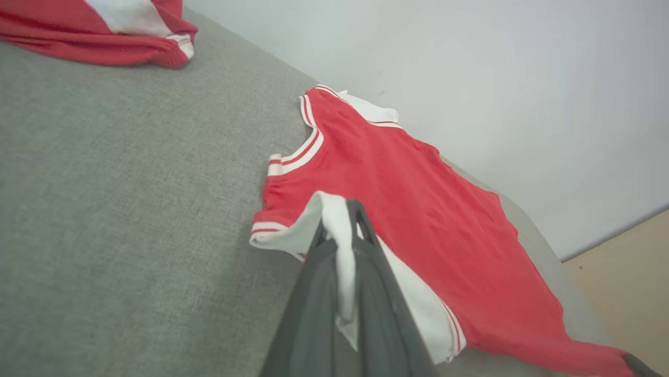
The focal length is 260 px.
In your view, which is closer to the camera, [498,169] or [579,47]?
[579,47]

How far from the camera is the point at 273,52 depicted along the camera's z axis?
0.56 metres

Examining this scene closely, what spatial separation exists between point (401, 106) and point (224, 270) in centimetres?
62.4

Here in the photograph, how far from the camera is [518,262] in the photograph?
0.37 metres

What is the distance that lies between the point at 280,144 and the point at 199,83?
9.7 centimetres

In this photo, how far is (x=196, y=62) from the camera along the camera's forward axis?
0.841 ft

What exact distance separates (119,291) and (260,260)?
7.5 cm

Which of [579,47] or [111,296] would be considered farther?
[579,47]

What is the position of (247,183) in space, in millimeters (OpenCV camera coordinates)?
(-69, -13, 198)

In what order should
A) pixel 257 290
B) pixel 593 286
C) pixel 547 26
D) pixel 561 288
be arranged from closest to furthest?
pixel 257 290, pixel 561 288, pixel 547 26, pixel 593 286

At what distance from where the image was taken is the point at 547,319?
32.1 centimetres

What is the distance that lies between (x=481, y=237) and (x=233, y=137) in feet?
1.10

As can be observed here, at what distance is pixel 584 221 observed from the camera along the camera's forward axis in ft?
3.27

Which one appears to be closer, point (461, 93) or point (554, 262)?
point (554, 262)

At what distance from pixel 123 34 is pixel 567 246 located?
1.56 metres

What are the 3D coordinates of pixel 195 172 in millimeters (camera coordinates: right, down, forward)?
(-101, -19, 181)

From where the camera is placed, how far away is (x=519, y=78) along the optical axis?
62.0cm

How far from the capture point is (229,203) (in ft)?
0.59

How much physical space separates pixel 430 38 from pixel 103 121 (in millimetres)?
618

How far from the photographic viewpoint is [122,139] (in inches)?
6.53

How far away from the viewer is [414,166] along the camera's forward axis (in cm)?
36.7

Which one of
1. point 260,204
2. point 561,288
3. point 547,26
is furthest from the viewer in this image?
point 547,26

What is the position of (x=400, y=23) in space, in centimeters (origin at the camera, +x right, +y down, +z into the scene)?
(13.8, -37.7, 53.5)
